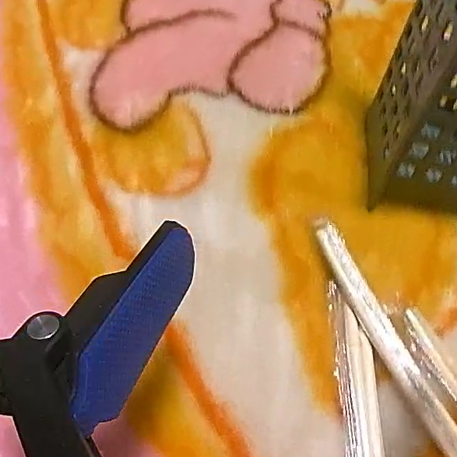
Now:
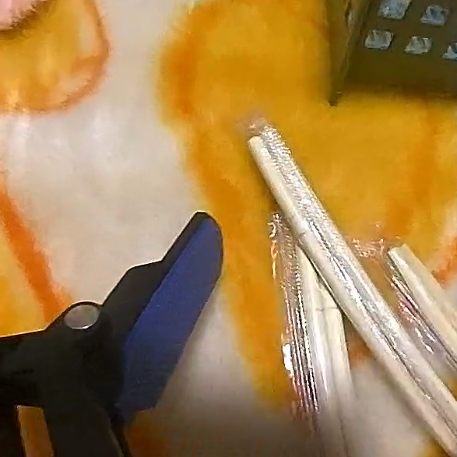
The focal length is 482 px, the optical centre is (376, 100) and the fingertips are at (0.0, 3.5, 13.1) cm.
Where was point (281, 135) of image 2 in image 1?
[338, 230]
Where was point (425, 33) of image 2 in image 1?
[437, 168]
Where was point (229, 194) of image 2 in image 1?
[301, 266]
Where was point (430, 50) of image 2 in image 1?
[441, 178]
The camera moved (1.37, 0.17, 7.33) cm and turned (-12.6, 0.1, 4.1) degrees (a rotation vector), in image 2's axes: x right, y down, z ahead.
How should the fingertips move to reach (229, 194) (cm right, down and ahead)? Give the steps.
In image 1: (301, 266)
Lens distortion: significant, but it mostly cancels in the depth
Without the rotation = (301, 266) rotated by (12.6, -0.1, -4.1) degrees = (312, 159)
Shift in x = 312 − 229 = 83 px
Pixels from centre = 312 − 376 = -64 px
Depth = (focal length × move right − pixels from centre × move ahead) / shift = (482 × 1.37 − (-64) × 7.33) / 83 = (660.34 − (-469.12)) / 83 = 1129.46 / 83 = 13.6 cm
Right of the camera ≈ -4.4 cm
Down from the camera ≈ 2.8 cm
From the fingertips = (right, down, depth) − fingertips = (-4.4, 2.8, 13.6) − (0.0, 3.5, 13.1) = (-4.4, -0.7, 0.5) cm
Between the fingers? maybe
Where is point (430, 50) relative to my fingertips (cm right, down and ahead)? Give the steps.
In image 1: (441, 178)
Lens distortion: too large to triangulate
Estimated depth ≈ 16.1 cm
Right of the camera = (x − centre x) × depth / focal length = (430 − 376) × 16.1 / 482 = 1.8 cm
Down from the camera = (y − centre y) × depth / focal length = (50 − 100) × 16.1 / 482 = -1.7 cm
From the fingertips = (right, down, depth) − fingertips = (1.8, -1.7, 16.1) − (0.0, 3.5, 13.1) = (1.8, -5.2, 3.0) cm
Between the fingers? no
